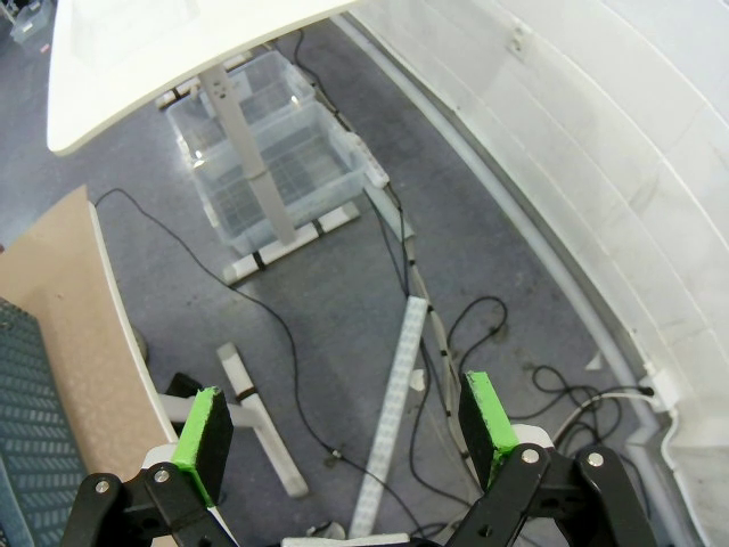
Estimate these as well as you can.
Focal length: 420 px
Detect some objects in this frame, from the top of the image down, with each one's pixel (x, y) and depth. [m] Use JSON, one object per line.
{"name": "white power outlet", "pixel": [518, 43], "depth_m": 0.927}
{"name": "clear plastic bin", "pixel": [268, 87], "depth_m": 1.578}
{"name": "clear plastic bin", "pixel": [316, 165], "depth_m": 1.474}
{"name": "white power outlet", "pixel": [374, 171], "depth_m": 1.387}
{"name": "black cable", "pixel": [566, 390], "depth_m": 1.158}
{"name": "blue plastic basket", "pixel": [42, 470], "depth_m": 0.279}
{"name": "white perforated metal strip", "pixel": [365, 515], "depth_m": 1.069}
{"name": "black cable", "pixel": [429, 530], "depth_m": 1.053}

